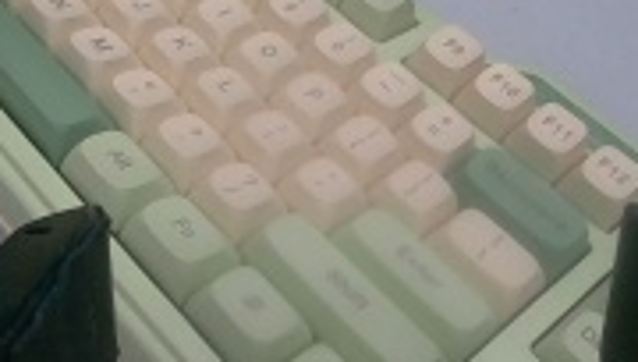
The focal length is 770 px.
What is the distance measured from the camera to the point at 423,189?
0.19 metres

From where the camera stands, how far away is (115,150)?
17.7 centimetres

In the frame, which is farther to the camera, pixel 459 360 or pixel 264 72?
pixel 264 72

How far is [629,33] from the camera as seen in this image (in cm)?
34.1

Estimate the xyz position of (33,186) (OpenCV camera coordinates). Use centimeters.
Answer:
(-6.5, 0.1, 17.4)

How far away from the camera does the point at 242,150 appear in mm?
191

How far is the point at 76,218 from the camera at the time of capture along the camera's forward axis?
0.09m

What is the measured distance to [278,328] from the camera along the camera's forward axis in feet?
0.51

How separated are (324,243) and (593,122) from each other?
0.339 ft

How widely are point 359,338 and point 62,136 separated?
0.272ft

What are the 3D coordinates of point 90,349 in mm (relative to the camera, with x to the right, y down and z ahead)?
(-27, 20, 89)

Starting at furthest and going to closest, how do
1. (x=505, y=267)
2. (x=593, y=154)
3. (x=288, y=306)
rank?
(x=593, y=154) > (x=505, y=267) > (x=288, y=306)

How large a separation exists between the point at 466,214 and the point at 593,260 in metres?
0.04

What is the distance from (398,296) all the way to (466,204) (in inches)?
1.49

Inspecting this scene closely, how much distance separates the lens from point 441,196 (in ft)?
0.62

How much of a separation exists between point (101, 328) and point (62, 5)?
0.446ft

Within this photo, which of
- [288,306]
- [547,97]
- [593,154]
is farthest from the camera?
[547,97]

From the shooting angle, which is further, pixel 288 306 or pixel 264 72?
pixel 264 72

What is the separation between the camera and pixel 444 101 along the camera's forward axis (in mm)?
220

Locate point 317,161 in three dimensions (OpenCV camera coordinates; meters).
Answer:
(-0.001, -0.004, 0.189)

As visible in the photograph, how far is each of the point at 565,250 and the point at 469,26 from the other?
0.481ft

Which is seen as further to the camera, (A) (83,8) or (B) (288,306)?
(A) (83,8)

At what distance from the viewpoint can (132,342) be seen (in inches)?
6.21
